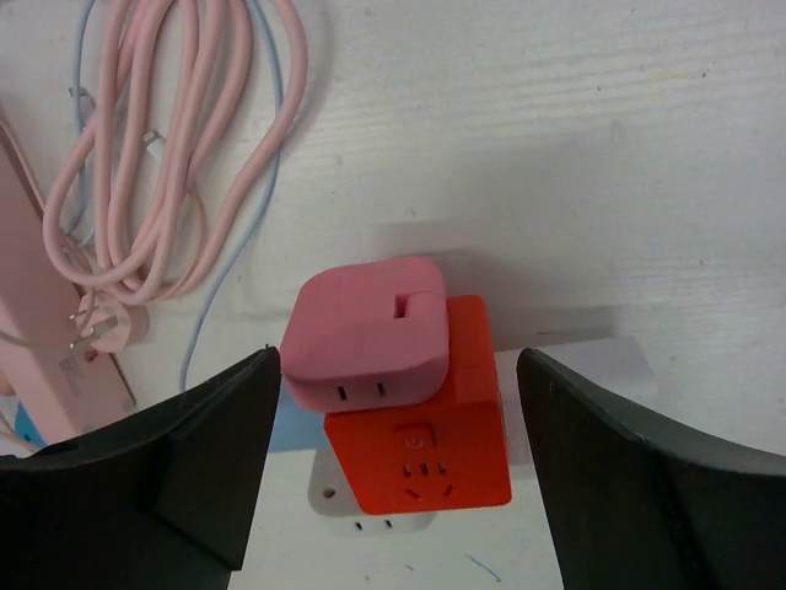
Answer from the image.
Is the distance from the gripper's pointing line to the pink plug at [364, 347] at most 24 millimeters? Answer: Yep.
Which way — left or right — should the gripper slide to avoid the red cube socket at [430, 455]? Answer: Left.
Vertically in the frame, which direction is the red cube socket from the pink plug: down or up? Answer: Down.
Which vertical direction in the frame gets the pink plug over to the white adapter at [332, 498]? Answer: Down.
As seen in the frame, on which horizontal side of the fingertips is the white adapter? Answer: Left.
